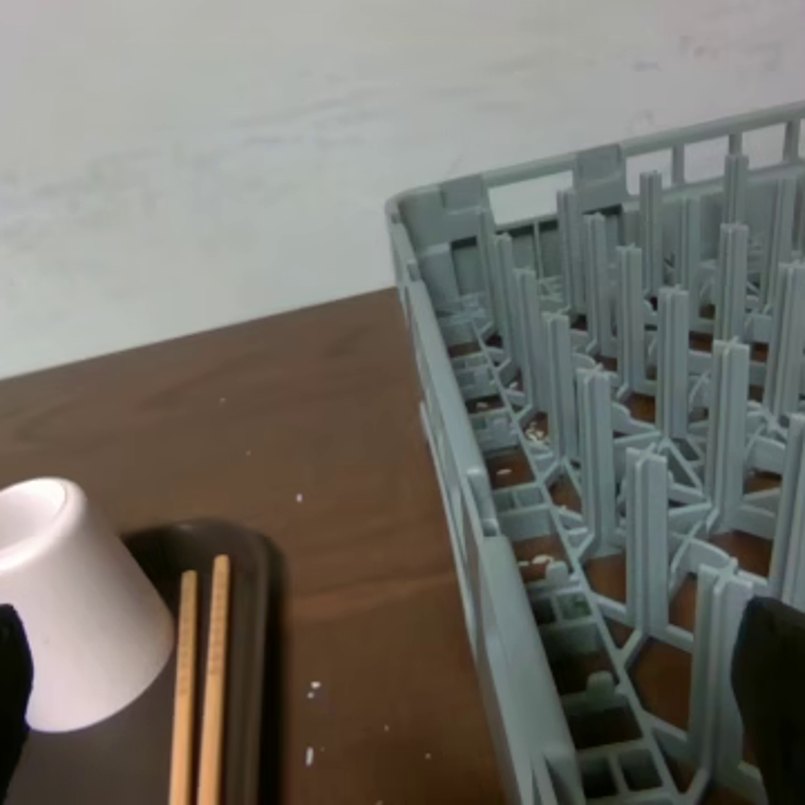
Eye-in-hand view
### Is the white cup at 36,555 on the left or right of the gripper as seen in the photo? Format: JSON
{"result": "left"}

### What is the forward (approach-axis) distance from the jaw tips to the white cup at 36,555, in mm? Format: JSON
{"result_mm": 146}

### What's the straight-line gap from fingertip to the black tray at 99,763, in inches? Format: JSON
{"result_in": 9.2}

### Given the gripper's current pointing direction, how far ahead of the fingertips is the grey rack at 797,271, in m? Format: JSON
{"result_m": 0.234}

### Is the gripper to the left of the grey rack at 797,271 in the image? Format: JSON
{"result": true}

